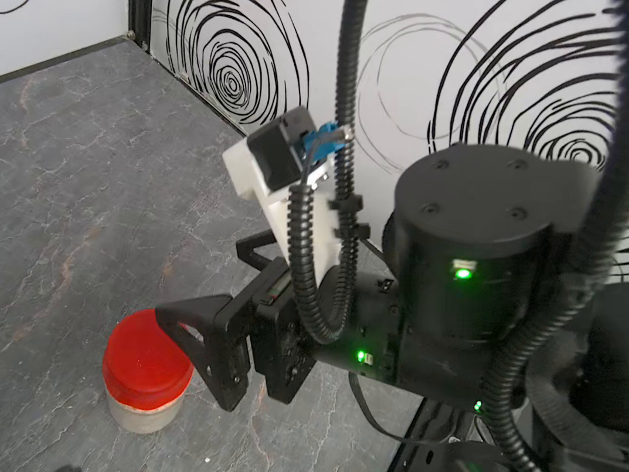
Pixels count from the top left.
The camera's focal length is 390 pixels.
### Which has more distance from the camera: the spot at x=566, y=228 or the spot at x=573, y=345?
spot at x=573, y=345

### Tell me the distance from the viewpoint to the spot at x=63, y=69. Report lengths in centimeters.
58.1

### Based on this photo, what's the distance between the spot at x=4, y=441 and the spot at x=575, y=98? Report lengths in centimeters.
64.2

### So how far away from us is the spot at x=218, y=389 in this picture? Report lengths in centimeters.
22.1

### What's the spatial distance between the spot at x=566, y=228 and the spot at x=218, y=389? Report lengths in centimeters.
18.1

### Let me know the depth of the spot at x=597, y=410. Report lengths in centimeters.
17.4

### is the spot at x=4, y=441 behind the spot at x=575, y=98 depth-wise
No.

